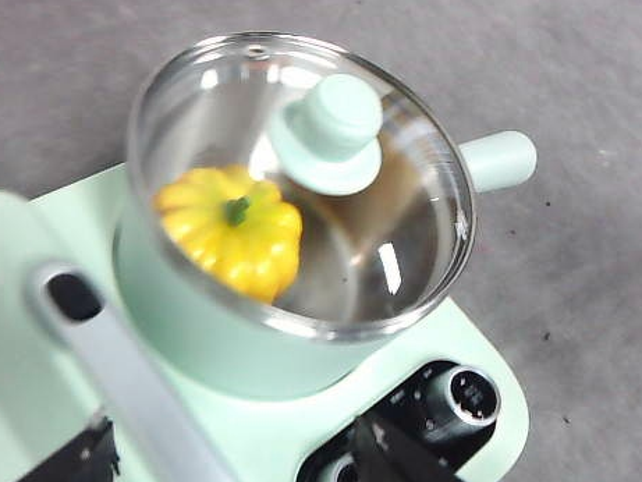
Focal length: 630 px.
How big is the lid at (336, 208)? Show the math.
Physical span: about 15.3 cm
Endpoints: (150, 84), (448, 283)
Span in pixels = sqrt((448 - 150)^2 + (283 - 84)^2) = 358 px
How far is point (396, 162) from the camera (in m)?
0.33
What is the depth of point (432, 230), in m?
0.31
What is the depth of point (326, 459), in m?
0.31
